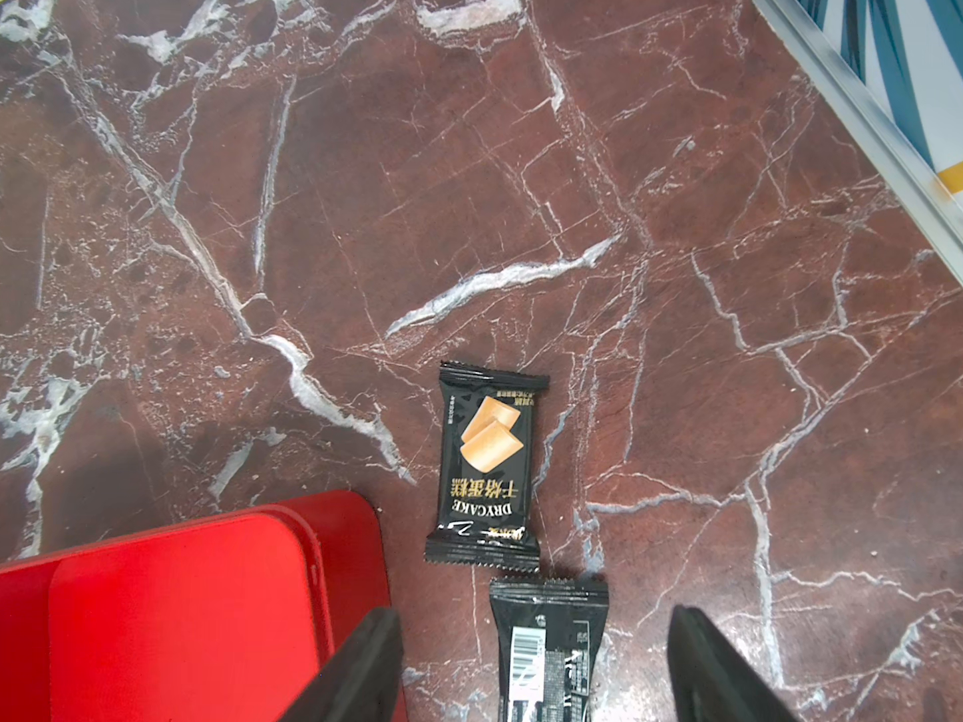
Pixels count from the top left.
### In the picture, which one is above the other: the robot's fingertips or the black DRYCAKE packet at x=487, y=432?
the black DRYCAKE packet at x=487, y=432

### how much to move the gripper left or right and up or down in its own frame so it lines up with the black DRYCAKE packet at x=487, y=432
left: 0.9 inches and down: 1.2 inches

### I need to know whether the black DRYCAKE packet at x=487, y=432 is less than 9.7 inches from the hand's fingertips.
yes

